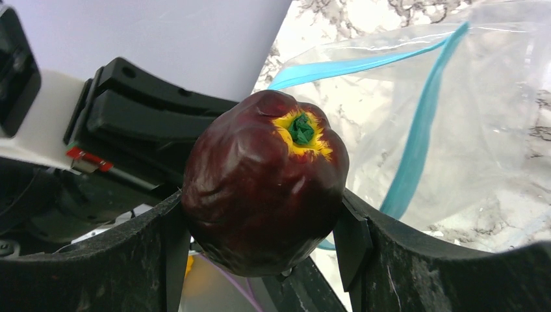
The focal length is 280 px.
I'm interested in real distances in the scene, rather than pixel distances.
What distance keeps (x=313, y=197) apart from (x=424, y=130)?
0.282 metres

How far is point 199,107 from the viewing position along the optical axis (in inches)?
6.56

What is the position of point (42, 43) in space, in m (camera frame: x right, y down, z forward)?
(-0.377, -0.184, 0.446)

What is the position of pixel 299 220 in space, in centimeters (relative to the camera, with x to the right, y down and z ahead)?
(0.8, 2.2, 10.1)

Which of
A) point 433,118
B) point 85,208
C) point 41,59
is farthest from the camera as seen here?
point 41,59

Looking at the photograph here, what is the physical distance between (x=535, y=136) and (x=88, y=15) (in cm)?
61.6

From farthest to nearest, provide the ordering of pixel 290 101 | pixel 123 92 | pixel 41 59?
pixel 41 59 > pixel 123 92 > pixel 290 101

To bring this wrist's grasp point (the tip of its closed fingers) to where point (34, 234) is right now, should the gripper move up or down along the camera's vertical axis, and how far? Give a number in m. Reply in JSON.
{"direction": "down", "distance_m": 0.036}

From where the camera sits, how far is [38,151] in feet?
0.399

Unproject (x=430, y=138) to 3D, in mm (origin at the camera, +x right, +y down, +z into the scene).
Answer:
(176, -22, 323)

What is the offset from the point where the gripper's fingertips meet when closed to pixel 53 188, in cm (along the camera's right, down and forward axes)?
(-13.9, 0.2, 3.2)

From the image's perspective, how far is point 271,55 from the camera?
0.586 m

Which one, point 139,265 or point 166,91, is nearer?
point 139,265

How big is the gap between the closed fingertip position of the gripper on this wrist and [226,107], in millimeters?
61

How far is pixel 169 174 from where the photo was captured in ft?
0.528

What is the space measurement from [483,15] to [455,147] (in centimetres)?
14.2

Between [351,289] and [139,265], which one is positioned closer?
[139,265]

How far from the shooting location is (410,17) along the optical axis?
35.7 cm

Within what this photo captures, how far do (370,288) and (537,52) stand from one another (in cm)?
30.3

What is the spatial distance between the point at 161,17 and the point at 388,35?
39.0cm

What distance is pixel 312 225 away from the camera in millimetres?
104

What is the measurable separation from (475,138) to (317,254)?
0.267m

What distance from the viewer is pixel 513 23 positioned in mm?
274

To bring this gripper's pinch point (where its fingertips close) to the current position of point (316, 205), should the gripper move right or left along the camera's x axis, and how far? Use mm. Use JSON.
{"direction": "right", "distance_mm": 21}

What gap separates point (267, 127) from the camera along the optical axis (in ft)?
0.316

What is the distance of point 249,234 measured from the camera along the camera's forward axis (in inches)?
3.98

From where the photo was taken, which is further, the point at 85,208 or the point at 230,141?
the point at 85,208
